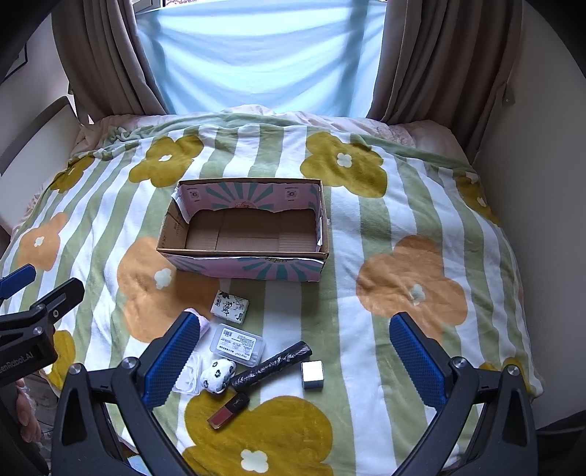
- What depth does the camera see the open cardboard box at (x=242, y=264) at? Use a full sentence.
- The camera is separated from the open cardboard box at (x=242, y=264) by 38.4 cm.
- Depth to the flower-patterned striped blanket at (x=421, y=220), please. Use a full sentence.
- The image puts the flower-patterned striped blanket at (x=421, y=220) at a depth of 46.7 cm.
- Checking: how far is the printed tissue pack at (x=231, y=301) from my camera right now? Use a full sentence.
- The estimated depth of the printed tissue pack at (x=231, y=301) from the camera is 39.7 cm.
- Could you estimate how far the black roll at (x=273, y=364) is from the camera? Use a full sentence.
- The z-distance from the camera to the black roll at (x=273, y=364) is 33.5 cm.
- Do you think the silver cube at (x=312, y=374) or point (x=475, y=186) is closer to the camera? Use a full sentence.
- Measured from the camera, the closer of the silver cube at (x=312, y=374) and point (x=475, y=186) is the silver cube at (x=312, y=374).
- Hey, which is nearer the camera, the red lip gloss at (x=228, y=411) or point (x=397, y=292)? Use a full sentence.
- Comparing how far the red lip gloss at (x=228, y=411) and point (x=397, y=292) are from the camera, the nearer is the red lip gloss at (x=228, y=411).
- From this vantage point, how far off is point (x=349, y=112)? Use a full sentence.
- From where the picture was taken, point (x=349, y=112) is about 93.1 cm away.
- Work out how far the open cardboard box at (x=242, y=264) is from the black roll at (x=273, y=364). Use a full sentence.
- Measured point to point, the open cardboard box at (x=242, y=264) and the black roll at (x=273, y=364) are 18.1 cm apart.
